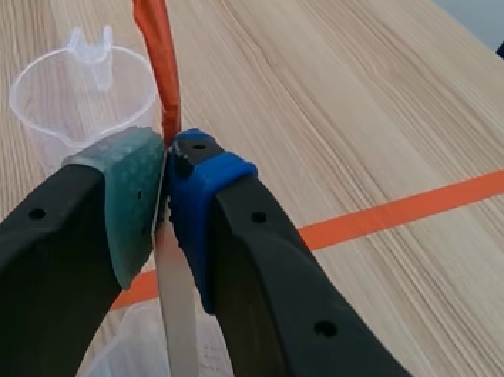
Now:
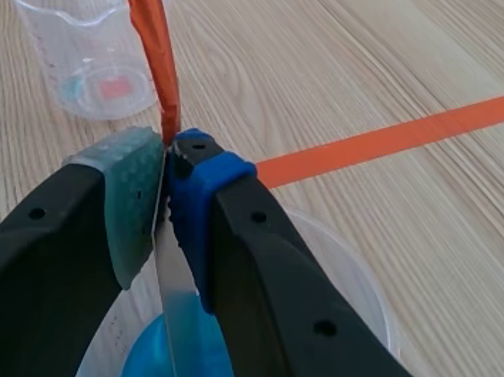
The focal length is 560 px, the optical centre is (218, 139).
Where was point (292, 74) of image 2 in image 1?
[258, 164]
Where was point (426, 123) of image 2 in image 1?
[370, 213]
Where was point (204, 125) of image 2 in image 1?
hidden
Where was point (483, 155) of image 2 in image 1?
[415, 246]
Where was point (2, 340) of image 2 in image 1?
on the gripper
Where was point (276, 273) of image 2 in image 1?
on the gripper
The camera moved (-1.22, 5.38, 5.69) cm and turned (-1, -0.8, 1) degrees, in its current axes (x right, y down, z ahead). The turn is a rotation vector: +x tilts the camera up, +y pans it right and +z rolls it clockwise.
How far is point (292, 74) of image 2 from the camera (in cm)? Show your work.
Same point in image 1: (258, 164)
Lens distortion: small
Without the rotation = (258, 164) rotated by (1, 0.8, -1) degrees = (266, 153)
Parallax in y = 153 - 74 = 79 px
Pixels from centre = 153 - 139 = 14 px
Depth = (focal length × move down - pixels from centre × move ahead) / parallax = (560 × 5.38 - 14 × 5.69) / 79 = (3012.8 - 79.66) / 79 = 2933.14 / 79 = 37.1 cm
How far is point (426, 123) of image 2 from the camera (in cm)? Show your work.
Same point in image 1: (370, 213)
Lens distortion: small
Without the rotation = (370, 213) rotated by (1, 0.8, -1) degrees = (379, 201)
Parallax in y = 201 - 123 = 78 px
Pixels from centre = 201 - 139 = 62 px
Depth = (focal length × move down - pixels from centre × move ahead) / parallax = (560 × 5.38 - 62 × 5.69) / 78 = (3012.8 - 352.78) / 78 = 2660.02 / 78 = 34.1 cm
